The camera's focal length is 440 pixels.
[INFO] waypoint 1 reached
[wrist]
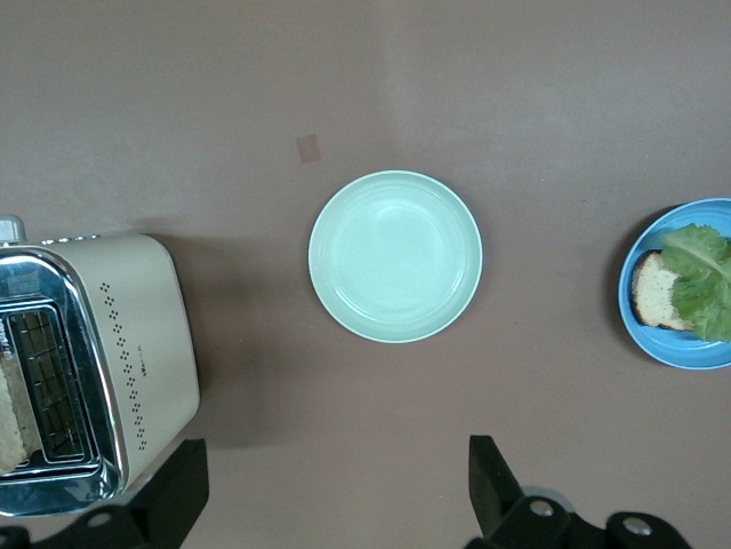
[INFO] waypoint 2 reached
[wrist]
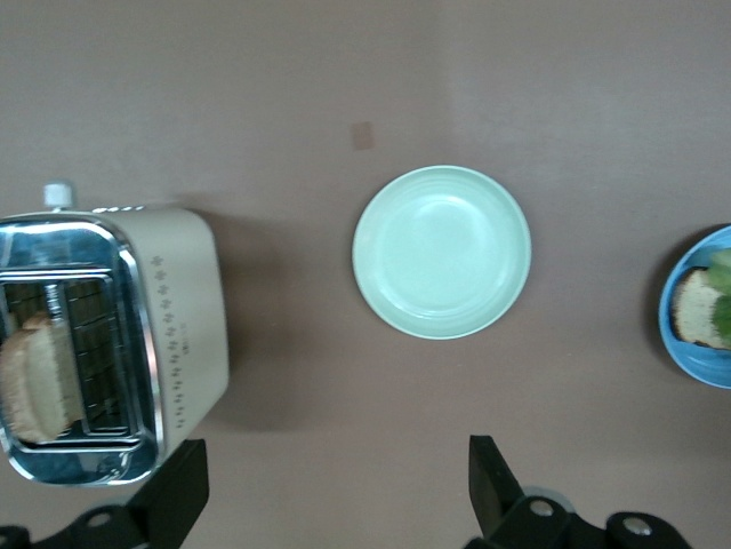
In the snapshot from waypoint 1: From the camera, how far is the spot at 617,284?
20.7 inches.
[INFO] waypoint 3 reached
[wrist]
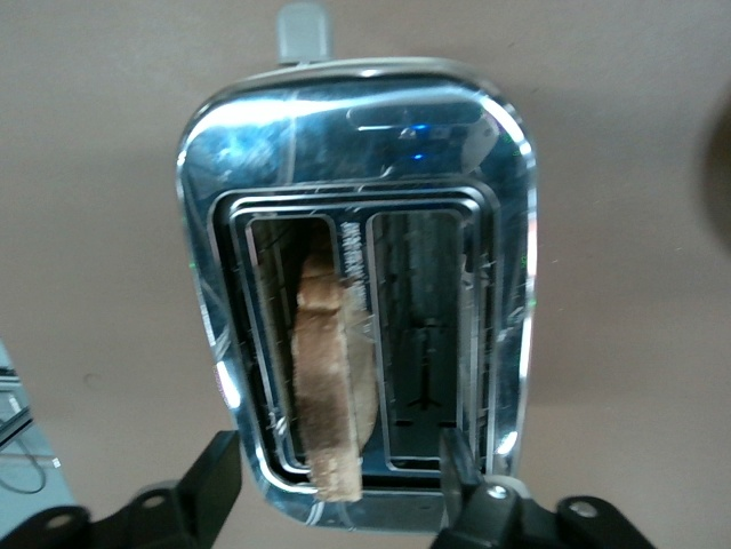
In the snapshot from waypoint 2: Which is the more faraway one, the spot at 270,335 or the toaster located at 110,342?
The spot at 270,335.
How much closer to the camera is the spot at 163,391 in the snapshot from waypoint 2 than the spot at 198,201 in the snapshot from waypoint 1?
5.5 inches.
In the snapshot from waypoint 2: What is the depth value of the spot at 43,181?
21.0 inches.
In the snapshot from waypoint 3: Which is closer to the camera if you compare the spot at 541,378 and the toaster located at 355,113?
The toaster located at 355,113.
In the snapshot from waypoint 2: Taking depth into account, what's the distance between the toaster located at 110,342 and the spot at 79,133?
11.5 inches.
